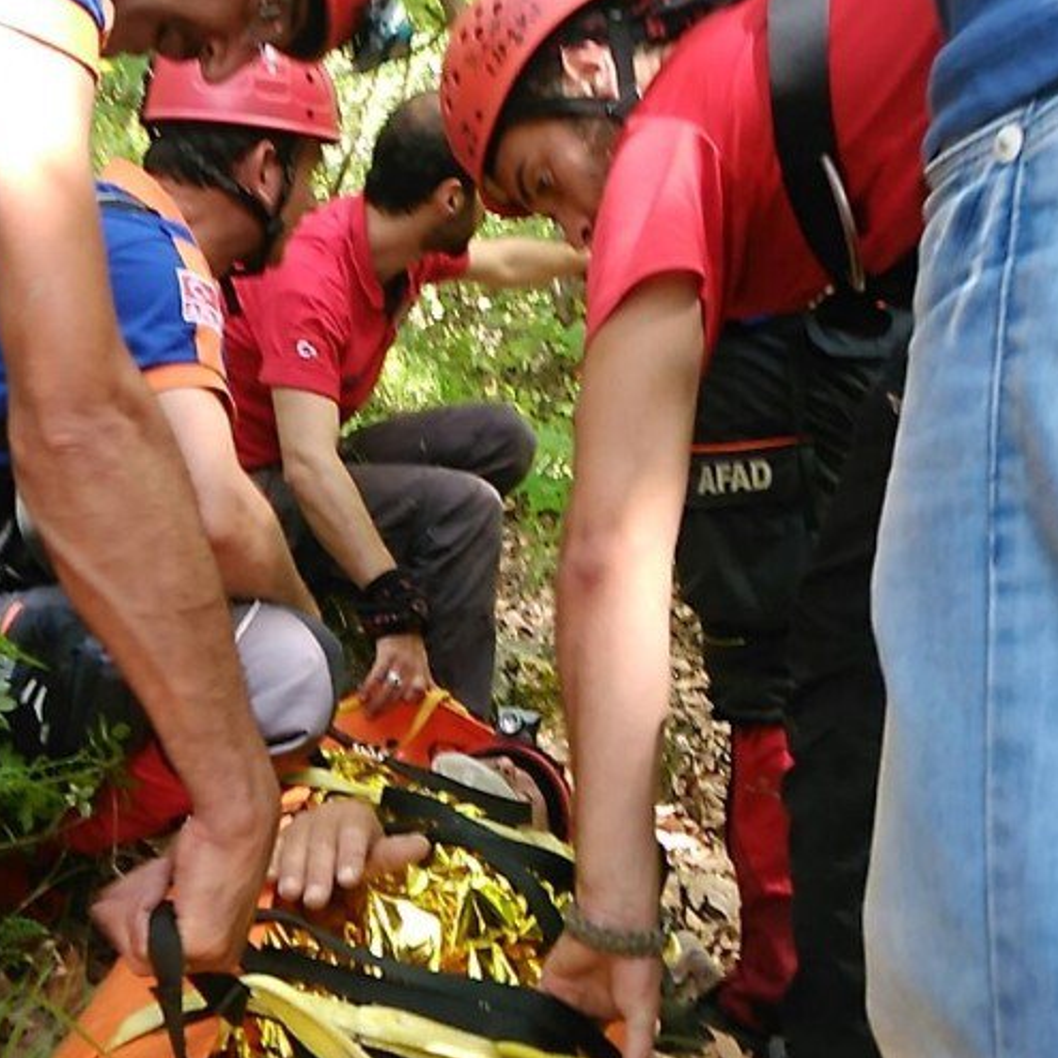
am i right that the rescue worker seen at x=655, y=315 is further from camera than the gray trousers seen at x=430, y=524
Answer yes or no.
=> no
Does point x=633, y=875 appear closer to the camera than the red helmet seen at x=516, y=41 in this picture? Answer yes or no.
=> yes
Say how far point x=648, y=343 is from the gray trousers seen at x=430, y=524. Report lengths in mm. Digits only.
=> 1446
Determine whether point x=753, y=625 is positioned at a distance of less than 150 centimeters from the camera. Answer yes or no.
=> no
